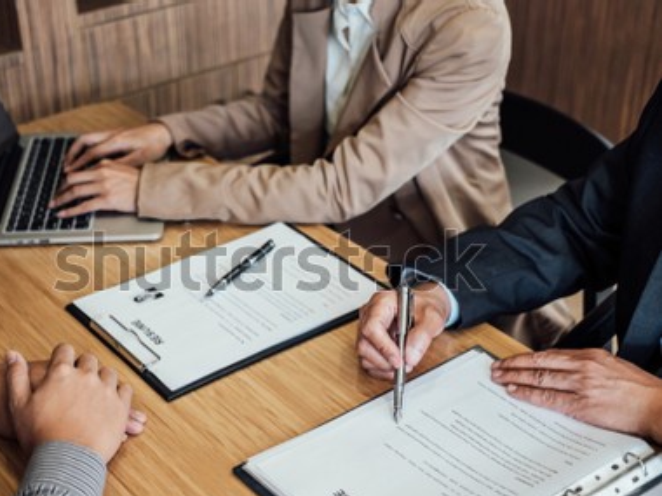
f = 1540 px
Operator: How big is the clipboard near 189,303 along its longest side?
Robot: 0.28 m
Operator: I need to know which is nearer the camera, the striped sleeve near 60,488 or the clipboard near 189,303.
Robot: the striped sleeve
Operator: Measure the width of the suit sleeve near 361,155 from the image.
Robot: 0.16 m
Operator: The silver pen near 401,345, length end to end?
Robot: 0.13 m
